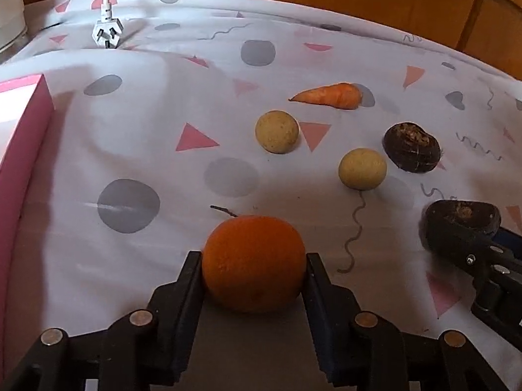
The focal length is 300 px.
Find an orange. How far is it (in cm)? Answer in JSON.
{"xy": [253, 262], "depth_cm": 9.8}
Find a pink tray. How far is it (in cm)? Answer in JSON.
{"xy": [7, 178], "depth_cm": 10.9}
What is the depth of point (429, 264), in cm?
14.0
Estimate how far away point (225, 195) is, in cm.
15.4
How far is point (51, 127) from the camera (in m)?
0.17
